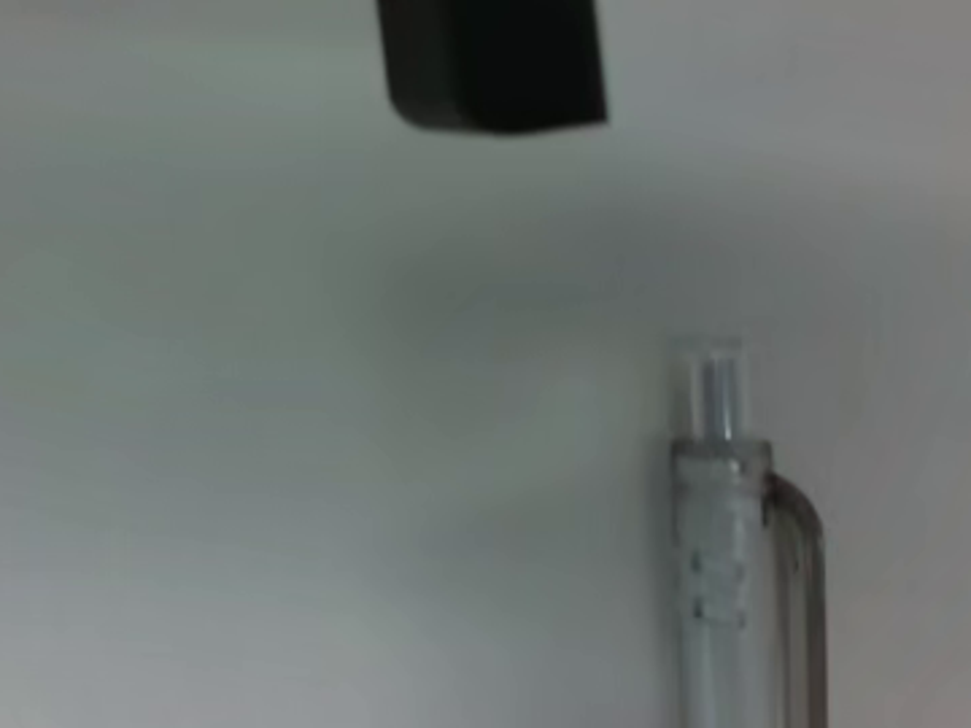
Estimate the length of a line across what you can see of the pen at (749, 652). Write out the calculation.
Physical span ≈ 1.6 cm
Edges: (678, 656), (826, 649)
Span in pixels = √((826 − 678)² + (656 − 649)²) = 148 px
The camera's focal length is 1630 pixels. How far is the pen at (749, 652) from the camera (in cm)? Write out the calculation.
Distance from the camera = focal length × physical span ÷ span in pixels = 1630 × 1.6 ÷ 148 = 17.6 cm
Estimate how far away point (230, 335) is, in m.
0.18
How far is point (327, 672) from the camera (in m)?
0.18
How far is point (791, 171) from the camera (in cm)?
18.2
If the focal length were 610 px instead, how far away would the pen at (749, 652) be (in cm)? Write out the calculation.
Distance from the camera = focal length × physical span ÷ span in pixels = 610 × 1.6 ÷ 148 = 6.6 cm
